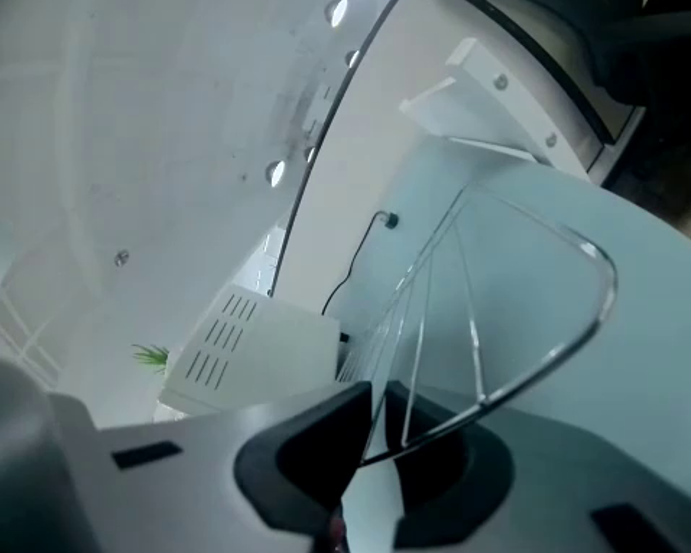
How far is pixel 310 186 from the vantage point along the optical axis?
659 millimetres

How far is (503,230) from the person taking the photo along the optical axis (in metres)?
0.15

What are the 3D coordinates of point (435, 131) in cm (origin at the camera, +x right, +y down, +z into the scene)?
(17.3, -29.5, 36.2)

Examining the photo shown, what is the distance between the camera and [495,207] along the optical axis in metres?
0.17

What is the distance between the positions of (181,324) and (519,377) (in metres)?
3.64

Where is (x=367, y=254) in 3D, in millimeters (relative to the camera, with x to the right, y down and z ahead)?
(58, -59, 565)

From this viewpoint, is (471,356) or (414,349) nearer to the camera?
(471,356)

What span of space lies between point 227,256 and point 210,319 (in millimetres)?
4007

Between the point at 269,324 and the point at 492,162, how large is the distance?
42.0 cm

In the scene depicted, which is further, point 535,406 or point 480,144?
point 480,144

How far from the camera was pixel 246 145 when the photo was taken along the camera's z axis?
154.25 inches

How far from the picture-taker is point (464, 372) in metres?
0.14

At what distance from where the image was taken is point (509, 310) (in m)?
0.12

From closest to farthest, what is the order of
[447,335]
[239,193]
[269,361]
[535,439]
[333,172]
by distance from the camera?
[535,439] → [447,335] → [269,361] → [333,172] → [239,193]

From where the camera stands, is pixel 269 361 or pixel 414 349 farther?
pixel 269 361

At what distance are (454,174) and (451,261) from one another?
0.484 ft

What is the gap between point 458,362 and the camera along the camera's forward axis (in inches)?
5.84

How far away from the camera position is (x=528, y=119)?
0.331 ft

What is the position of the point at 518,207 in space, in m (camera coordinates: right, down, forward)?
(0.137, -0.056, 0.137)

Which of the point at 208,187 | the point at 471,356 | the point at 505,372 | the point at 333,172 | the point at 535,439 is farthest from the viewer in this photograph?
the point at 208,187

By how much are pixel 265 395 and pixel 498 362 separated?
1.018 feet

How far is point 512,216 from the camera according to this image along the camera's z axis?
142 millimetres

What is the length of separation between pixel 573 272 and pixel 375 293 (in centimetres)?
32.6
